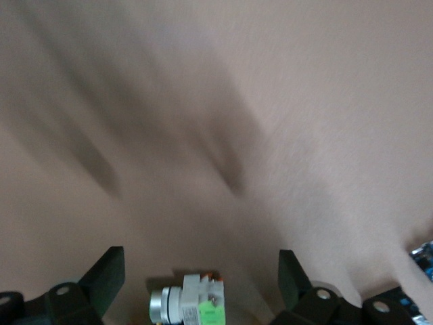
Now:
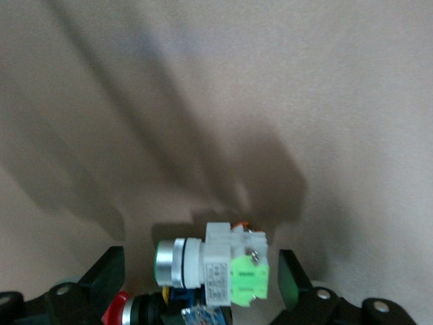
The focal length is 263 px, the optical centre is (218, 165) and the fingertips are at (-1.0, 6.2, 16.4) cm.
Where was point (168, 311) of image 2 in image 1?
out of view
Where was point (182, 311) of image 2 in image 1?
out of view
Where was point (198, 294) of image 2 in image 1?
out of view
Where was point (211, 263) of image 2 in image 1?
[185, 307]
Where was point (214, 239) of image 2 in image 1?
[188, 289]
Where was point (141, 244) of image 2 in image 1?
[139, 292]
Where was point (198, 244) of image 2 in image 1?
[178, 292]
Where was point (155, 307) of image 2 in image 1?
out of view
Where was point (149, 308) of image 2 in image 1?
out of view
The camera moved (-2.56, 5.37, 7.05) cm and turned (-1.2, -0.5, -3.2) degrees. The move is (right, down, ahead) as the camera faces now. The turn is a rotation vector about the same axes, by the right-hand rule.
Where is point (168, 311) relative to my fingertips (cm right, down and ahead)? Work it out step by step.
Same point in image 1: out of view, so can't triangulate
Depth: about 15.5 cm
Right of the camera = (x - centre x) * depth / focal length = (168 - 218) * 15.5 / 263 = -2.9 cm
Down from the camera = (y - centre y) * depth / focal length = (311 - 165) * 15.5 / 263 = 8.6 cm
From the fingertips = (right, down, depth) - fingertips = (-2.9, 8.6, 15.5) - (-1.0, 6.2, 16.4) = (-1.9, 2.4, -0.9) cm
Between the fingers? no
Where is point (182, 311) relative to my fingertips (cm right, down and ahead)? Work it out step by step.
Same point in image 1: out of view, so can't triangulate
Depth: about 15.2 cm
Right of the camera = (x - centre x) * depth / focal length = (182 - 218) * 15.2 / 263 = -2.1 cm
Down from the camera = (y - centre y) * depth / focal length = (311 - 165) * 15.2 / 263 = 8.4 cm
From the fingertips = (right, down, depth) - fingertips = (-2.1, 8.4, 15.2) - (-1.0, 6.2, 16.4) = (-1.1, 2.2, -1.2) cm
Between the fingers? no
